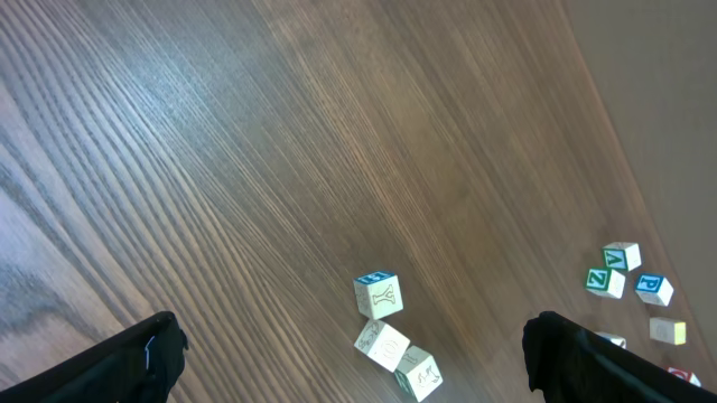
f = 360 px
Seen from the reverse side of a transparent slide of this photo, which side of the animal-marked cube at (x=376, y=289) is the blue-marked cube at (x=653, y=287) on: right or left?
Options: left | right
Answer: left
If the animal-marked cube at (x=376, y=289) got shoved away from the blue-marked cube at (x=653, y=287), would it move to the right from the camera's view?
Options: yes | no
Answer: no
